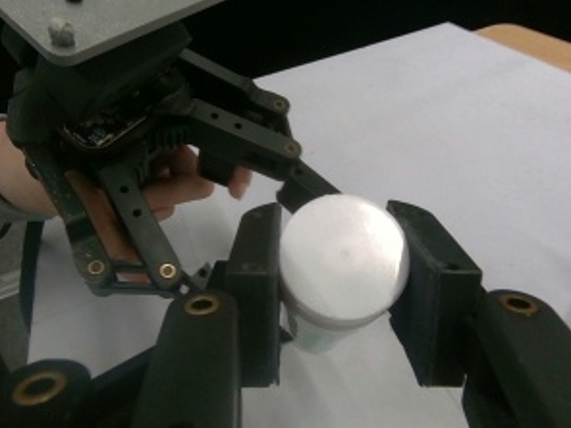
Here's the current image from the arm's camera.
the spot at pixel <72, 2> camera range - 12 centimetres
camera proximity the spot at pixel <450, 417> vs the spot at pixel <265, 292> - the spot at pixel <265, 292>
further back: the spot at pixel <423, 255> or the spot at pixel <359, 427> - the spot at pixel <359, 427>
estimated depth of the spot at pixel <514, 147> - 32 centimetres
